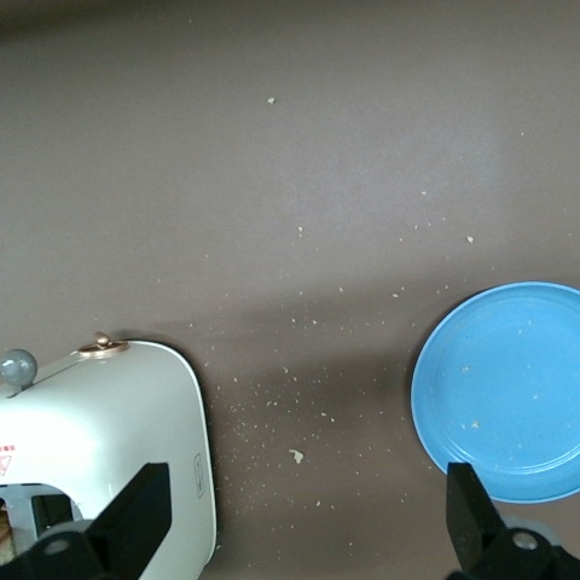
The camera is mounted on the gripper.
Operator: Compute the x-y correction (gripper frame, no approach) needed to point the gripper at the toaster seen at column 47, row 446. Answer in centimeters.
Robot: Left: 16.4 cm; down: 3.7 cm.
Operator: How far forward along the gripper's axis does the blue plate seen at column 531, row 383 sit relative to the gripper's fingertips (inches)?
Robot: 9.8 in.
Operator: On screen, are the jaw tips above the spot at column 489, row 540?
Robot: Yes.
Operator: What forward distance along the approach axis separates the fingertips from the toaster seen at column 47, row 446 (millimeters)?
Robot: 108 mm.
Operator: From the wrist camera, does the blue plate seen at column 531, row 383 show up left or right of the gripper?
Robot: Right.
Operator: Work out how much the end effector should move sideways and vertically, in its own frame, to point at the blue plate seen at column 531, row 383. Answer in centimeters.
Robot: Right: 18.0 cm; down: 3.9 cm.
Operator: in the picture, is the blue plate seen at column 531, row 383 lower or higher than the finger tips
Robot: Higher.
